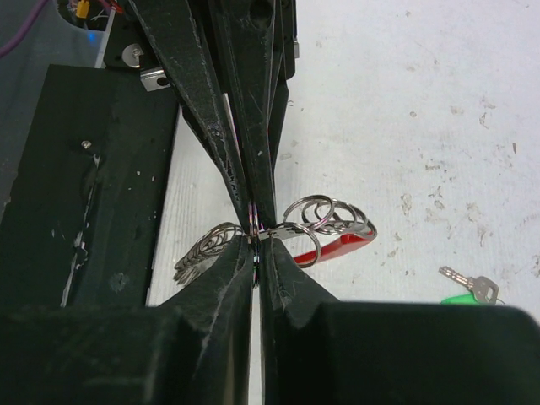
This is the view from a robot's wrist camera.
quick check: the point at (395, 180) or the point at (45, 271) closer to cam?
point at (45, 271)
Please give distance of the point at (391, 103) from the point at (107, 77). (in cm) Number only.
29.4
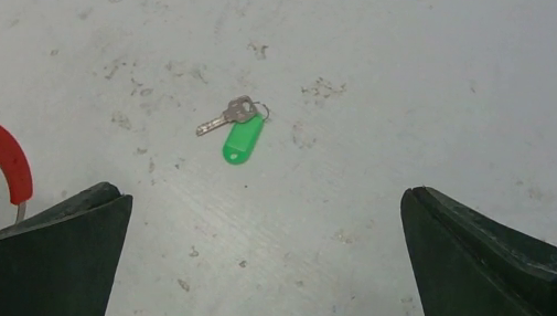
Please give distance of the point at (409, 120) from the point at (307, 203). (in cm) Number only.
11.1
